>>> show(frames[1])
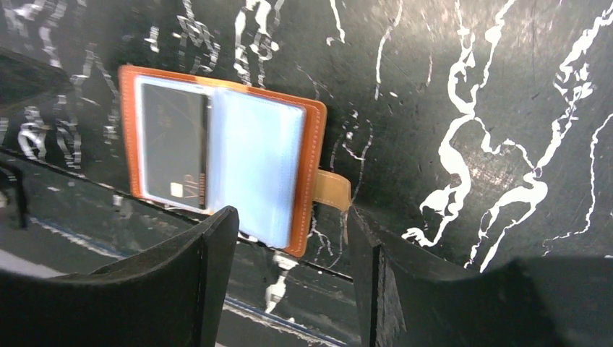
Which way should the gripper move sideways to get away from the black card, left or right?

right

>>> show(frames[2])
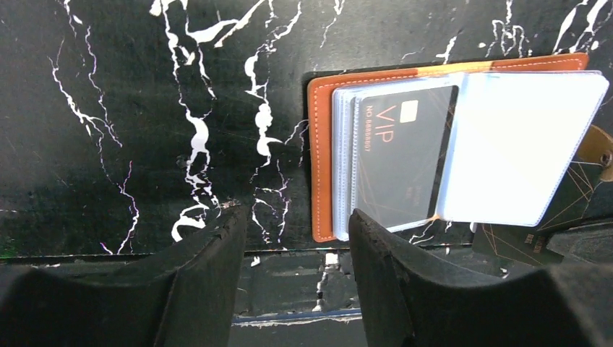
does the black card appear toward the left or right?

right

